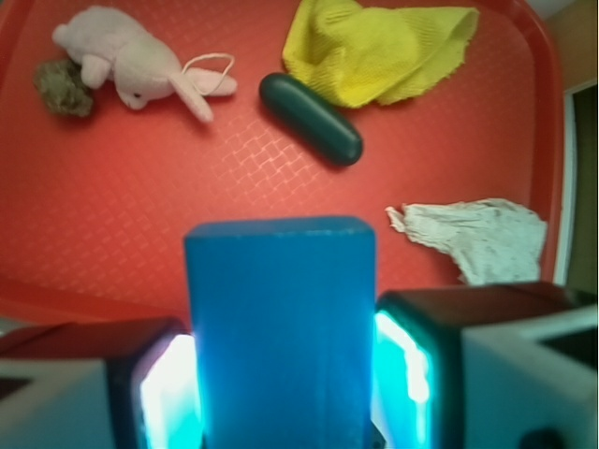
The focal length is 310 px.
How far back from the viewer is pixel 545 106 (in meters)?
0.22

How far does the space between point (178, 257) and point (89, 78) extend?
108 millimetres

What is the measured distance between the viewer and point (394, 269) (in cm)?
20.4

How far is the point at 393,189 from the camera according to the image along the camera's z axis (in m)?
0.20

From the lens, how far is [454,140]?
21.3 centimetres

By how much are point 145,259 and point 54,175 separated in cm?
7.6

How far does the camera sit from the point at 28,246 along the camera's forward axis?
6.99 inches

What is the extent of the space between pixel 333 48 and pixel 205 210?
12.0 centimetres

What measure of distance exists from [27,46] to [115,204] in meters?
0.12

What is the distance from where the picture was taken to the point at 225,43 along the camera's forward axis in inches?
7.60

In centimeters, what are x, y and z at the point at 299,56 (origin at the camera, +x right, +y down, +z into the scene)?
(0.9, -11.0, 19.3)

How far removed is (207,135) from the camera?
7.51 inches

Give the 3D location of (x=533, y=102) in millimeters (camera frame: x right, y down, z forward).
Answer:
(197, -100, 226)

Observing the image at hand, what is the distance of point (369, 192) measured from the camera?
0.667 feet

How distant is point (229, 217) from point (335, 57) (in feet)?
0.36

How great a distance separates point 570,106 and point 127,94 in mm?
355

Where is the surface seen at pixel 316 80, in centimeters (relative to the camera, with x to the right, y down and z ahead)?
(1.9, -8.7, 18.0)

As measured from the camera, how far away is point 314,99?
17.6 centimetres
